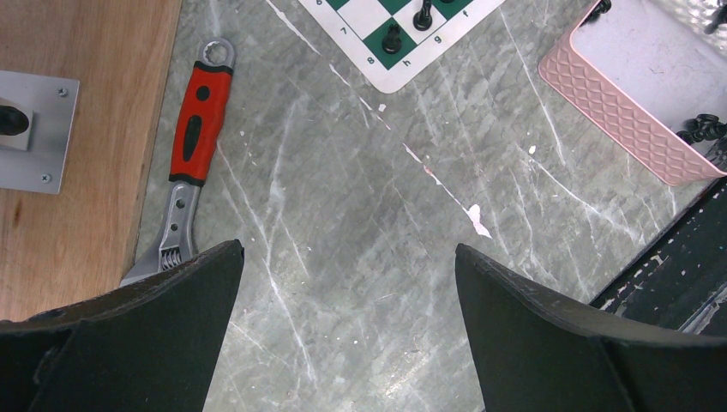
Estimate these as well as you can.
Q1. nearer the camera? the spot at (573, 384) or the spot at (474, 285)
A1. The spot at (573, 384)

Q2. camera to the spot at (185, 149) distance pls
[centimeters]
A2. 31.5 centimetres

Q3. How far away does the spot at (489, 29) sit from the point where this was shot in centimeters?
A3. 34.5 centimetres

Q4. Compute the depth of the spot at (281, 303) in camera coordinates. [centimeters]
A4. 32.1 centimetres

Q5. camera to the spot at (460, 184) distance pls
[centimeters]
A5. 33.4 centimetres

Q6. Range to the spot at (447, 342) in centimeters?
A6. 32.2 centimetres

